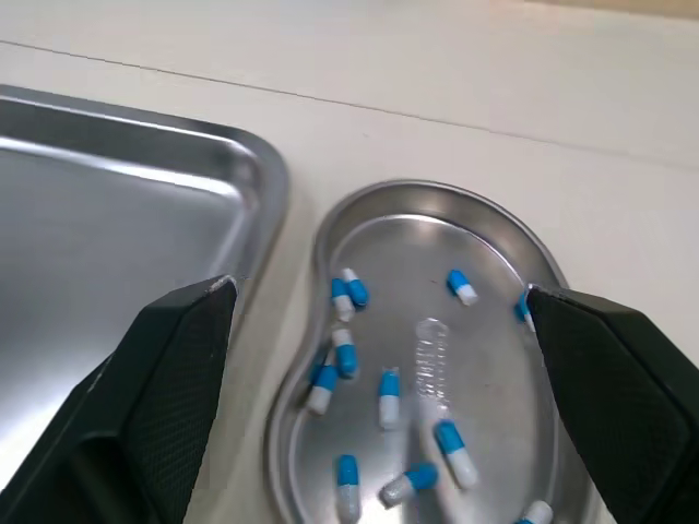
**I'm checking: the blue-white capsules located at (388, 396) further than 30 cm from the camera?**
No.

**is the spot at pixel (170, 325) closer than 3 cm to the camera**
No.

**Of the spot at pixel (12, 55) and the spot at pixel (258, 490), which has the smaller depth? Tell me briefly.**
The spot at pixel (258, 490) is closer to the camera.

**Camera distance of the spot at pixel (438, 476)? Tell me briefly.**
Close to 15.5 cm.

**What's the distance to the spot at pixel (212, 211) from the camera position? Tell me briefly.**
Depth: 22.9 cm.

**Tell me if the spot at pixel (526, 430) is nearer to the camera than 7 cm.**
No.

